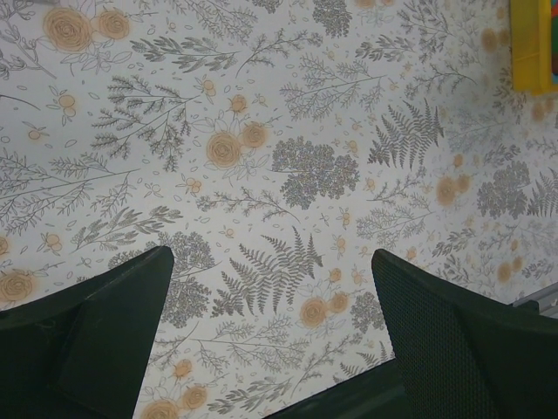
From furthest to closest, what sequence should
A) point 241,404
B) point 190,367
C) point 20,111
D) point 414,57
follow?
point 414,57 → point 241,404 → point 190,367 → point 20,111

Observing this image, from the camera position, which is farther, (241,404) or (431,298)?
(241,404)

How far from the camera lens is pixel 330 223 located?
0.451 metres

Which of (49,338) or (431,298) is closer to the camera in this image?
(49,338)

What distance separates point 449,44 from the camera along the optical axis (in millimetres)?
521

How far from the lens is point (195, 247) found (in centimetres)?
37.9

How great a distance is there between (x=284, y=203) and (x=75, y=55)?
264 millimetres

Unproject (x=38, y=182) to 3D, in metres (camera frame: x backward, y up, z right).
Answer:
(-0.313, 0.028, -0.216)

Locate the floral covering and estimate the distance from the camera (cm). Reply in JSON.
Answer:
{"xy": [279, 175], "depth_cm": 41.5}

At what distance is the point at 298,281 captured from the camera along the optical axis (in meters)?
0.437

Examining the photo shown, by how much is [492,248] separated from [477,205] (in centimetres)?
9.0

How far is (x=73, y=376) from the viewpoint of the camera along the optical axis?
7.8 cm

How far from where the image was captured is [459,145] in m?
0.546

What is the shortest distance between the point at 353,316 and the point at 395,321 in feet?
1.249

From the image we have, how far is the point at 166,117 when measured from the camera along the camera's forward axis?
356mm

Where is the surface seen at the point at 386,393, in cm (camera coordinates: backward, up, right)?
(-51.5, -27.4, 17.4)

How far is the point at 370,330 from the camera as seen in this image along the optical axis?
494 millimetres

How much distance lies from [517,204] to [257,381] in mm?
558
